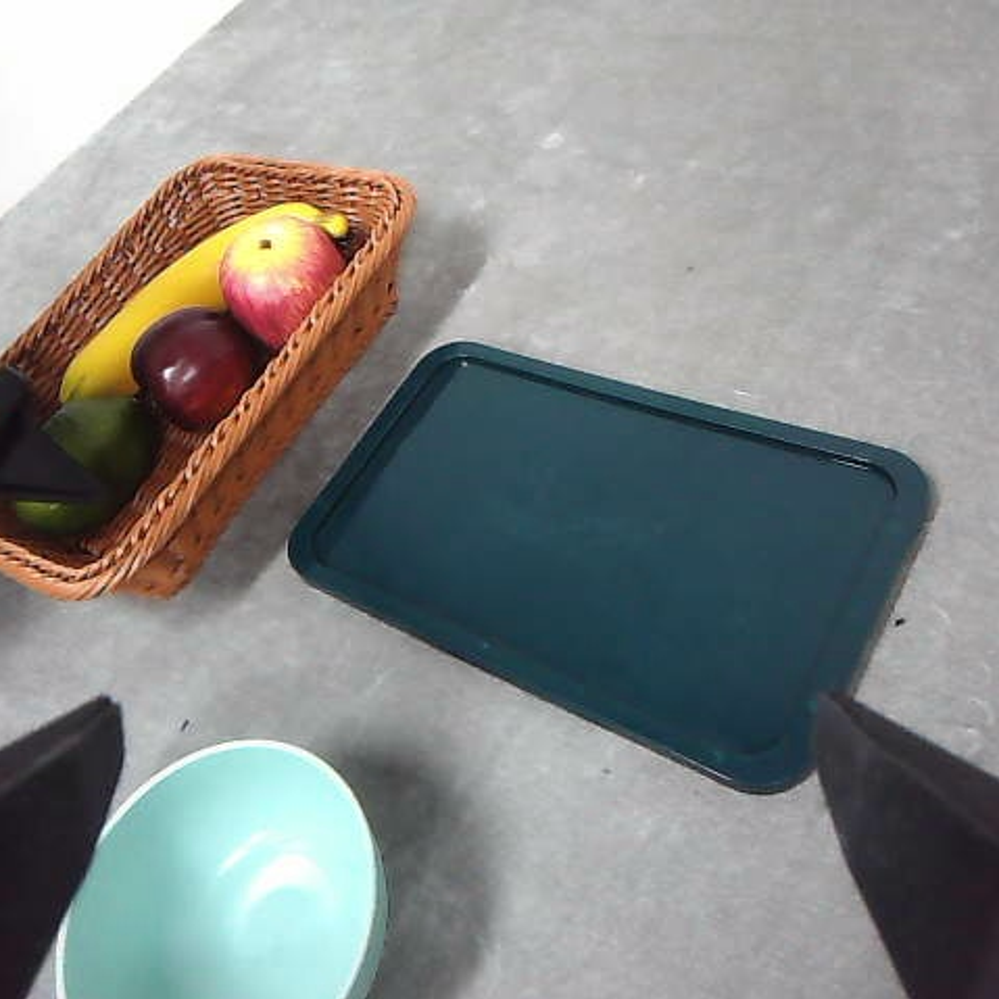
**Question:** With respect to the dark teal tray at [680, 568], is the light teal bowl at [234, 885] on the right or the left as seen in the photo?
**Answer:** left

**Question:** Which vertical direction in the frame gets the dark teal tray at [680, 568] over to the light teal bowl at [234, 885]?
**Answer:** down

